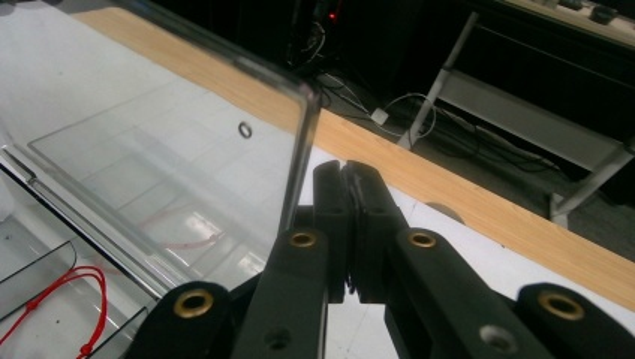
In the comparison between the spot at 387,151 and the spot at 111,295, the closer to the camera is the spot at 111,295.
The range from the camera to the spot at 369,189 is 0.3 ft.
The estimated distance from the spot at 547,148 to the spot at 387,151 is 4.6 ft.
